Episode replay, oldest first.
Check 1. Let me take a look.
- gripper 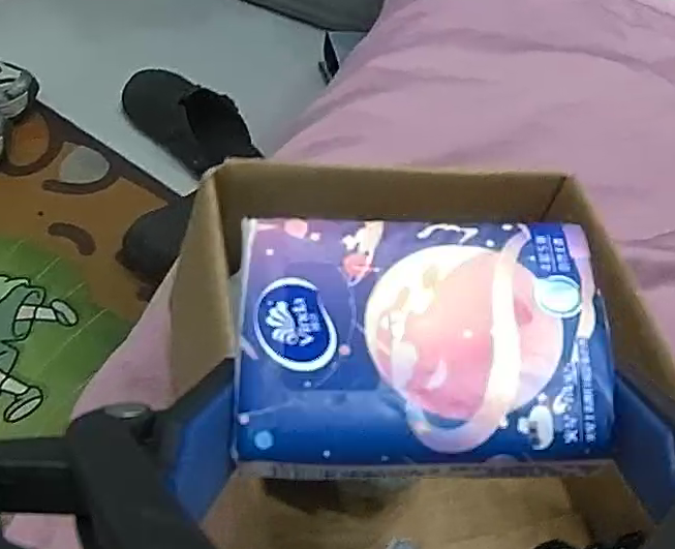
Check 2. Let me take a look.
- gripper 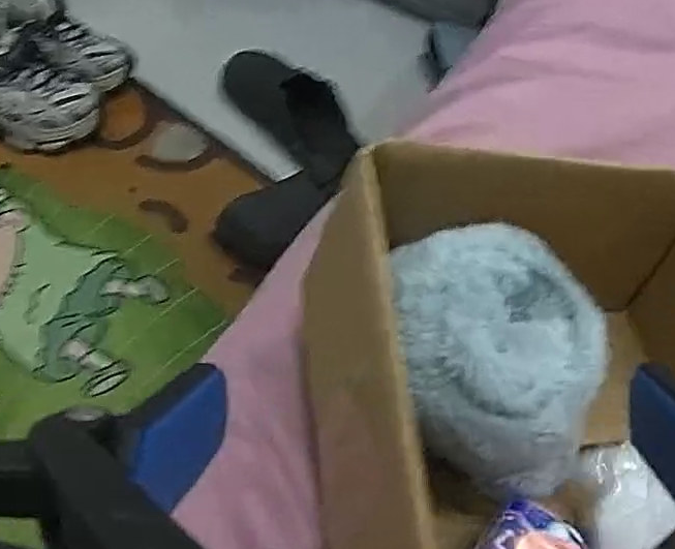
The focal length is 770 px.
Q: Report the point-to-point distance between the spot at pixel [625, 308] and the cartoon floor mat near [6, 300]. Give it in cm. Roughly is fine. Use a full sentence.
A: The Euclidean distance from the spot at pixel [625, 308] to the cartoon floor mat near [6, 300] measures 74 cm.
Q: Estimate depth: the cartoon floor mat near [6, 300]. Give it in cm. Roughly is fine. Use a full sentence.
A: As far as I can tell, the cartoon floor mat near [6, 300] is 87 cm from the camera.
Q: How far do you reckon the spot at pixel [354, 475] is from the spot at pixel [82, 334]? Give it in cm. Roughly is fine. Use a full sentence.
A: The vector from the spot at pixel [354, 475] to the spot at pixel [82, 334] has a length of 69 cm.
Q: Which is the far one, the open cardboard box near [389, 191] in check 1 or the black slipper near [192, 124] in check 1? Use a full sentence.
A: Of the open cardboard box near [389, 191] in check 1 and the black slipper near [192, 124] in check 1, the one sitting further away is the black slipper.
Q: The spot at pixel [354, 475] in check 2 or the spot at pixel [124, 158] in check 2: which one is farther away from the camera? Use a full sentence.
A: As for the spot at pixel [354, 475] in check 2 and the spot at pixel [124, 158] in check 2, the farther away is the spot at pixel [124, 158] in check 2.
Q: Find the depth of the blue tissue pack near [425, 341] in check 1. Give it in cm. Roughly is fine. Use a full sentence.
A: In camera coordinates, the blue tissue pack near [425, 341] in check 1 has a depth of 13 cm.
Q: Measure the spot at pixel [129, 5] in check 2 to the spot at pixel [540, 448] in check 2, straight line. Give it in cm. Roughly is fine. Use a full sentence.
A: The distance of the spot at pixel [129, 5] in check 2 from the spot at pixel [540, 448] in check 2 is about 128 cm.
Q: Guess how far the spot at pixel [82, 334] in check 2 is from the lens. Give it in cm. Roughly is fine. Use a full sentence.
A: The camera sees the spot at pixel [82, 334] in check 2 at a depth of 86 cm.
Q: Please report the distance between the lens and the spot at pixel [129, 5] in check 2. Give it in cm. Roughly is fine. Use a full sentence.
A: From where the picture was taken, the spot at pixel [129, 5] in check 2 is about 132 cm away.
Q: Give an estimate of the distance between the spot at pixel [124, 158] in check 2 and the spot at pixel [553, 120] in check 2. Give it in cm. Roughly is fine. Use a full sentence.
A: A string stretched from the spot at pixel [124, 158] in check 2 to the spot at pixel [553, 120] in check 2 would measure 75 cm.
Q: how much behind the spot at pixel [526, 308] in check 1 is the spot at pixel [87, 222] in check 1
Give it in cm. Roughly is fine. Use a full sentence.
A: The additional distance from the camera to the spot at pixel [87, 222] in check 1, beyond the spot at pixel [526, 308] in check 1, is 87 cm.
